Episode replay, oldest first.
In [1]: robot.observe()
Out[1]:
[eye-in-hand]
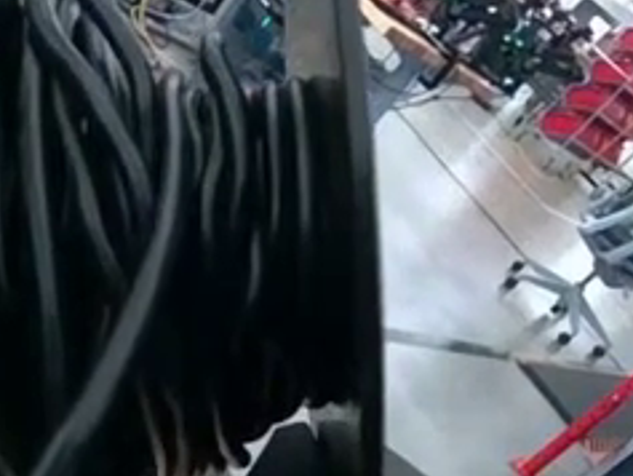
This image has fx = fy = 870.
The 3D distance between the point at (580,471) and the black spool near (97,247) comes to 3.19 m.
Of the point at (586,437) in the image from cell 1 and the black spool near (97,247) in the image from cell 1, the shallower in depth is the black spool near (97,247) in the image from cell 1.
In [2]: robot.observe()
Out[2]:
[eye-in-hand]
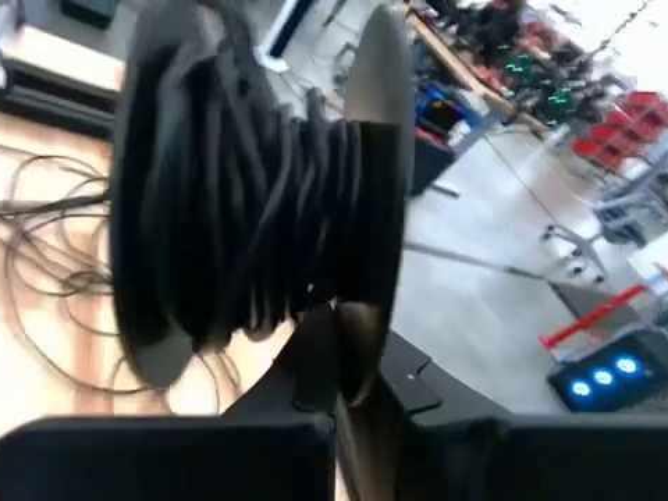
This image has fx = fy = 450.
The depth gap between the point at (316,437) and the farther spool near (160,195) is 0.04 m.
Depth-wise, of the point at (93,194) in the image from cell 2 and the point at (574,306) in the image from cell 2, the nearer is the point at (93,194) in the image from cell 2.
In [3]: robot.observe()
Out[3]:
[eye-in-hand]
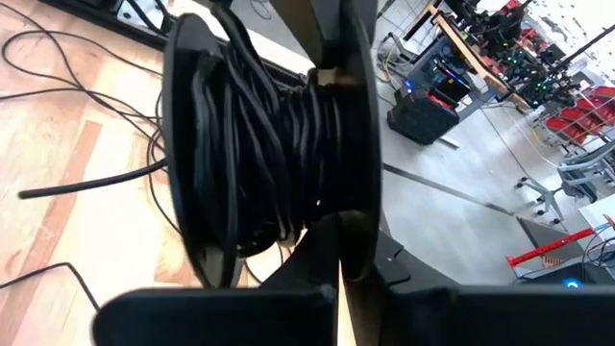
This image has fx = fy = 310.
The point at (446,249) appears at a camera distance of 2.03 m.
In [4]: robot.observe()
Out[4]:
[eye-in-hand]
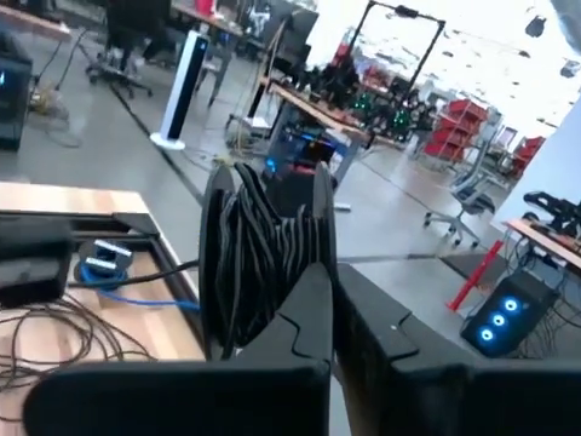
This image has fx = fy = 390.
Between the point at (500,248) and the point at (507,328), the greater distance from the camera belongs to the point at (500,248).
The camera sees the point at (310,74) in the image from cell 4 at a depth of 3.60 m.
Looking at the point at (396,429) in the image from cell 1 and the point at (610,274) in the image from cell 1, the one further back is the point at (610,274) in the image from cell 1.
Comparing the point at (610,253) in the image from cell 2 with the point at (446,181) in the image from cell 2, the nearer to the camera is the point at (446,181) in the image from cell 2.
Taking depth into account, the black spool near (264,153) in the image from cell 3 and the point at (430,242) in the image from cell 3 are 2.10 m apart.
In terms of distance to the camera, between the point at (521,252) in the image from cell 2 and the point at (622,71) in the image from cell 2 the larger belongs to the point at (622,71) in the image from cell 2.
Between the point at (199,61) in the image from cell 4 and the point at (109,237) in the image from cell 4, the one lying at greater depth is the point at (199,61) in the image from cell 4.
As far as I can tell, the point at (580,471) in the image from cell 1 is 3.03 m from the camera.
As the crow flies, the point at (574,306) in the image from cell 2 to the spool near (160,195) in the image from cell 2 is 3.73 m.
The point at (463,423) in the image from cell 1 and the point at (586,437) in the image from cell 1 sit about 0.54 m from each other.
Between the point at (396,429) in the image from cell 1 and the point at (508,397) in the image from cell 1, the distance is 0.92 m.
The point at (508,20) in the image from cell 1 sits 3.51 m from the camera.
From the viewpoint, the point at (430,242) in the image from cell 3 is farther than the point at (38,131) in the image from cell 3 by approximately 1.69 m.
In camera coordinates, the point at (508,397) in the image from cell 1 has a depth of 3.25 m.
